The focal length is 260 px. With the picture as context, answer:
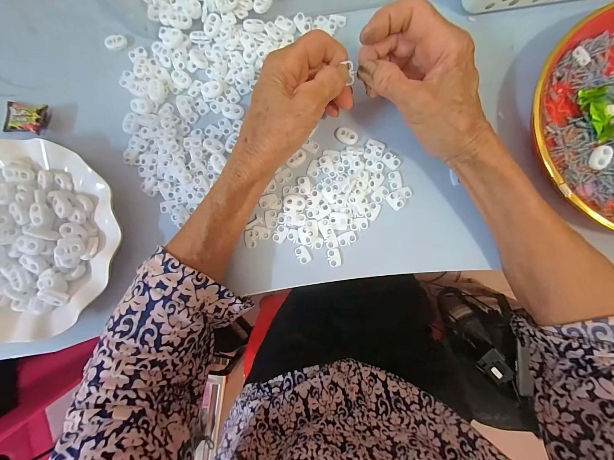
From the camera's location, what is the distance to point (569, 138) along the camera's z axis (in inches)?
9.95

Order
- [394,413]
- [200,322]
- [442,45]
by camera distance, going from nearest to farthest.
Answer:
[442,45] → [200,322] → [394,413]

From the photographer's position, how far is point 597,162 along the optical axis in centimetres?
24.4

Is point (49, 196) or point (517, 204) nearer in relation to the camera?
point (517, 204)

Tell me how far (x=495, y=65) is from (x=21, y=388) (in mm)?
993

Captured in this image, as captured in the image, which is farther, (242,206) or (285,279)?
(285,279)

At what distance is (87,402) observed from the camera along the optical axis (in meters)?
0.190

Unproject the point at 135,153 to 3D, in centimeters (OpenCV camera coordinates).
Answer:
(-17.5, -7.9, 26.8)

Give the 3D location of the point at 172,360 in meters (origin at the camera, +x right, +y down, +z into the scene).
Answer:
(-0.111, 0.108, 0.216)

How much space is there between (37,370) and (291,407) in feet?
2.061

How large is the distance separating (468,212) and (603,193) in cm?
12.2

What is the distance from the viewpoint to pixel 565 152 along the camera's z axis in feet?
0.826

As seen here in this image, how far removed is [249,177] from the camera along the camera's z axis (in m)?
0.211

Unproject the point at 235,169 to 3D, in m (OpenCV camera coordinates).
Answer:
(-0.056, -0.047, 0.206)

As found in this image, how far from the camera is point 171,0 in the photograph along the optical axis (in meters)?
0.268

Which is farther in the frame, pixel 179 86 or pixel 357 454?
pixel 179 86

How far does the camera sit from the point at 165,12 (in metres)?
0.268

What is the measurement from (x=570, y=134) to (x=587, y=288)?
0.152 m

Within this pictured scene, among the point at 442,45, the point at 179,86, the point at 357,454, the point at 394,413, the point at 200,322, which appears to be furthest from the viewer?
the point at 394,413

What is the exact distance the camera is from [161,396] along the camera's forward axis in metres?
0.207

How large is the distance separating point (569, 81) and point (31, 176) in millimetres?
531

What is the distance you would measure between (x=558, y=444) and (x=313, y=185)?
304mm

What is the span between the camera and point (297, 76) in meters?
0.205
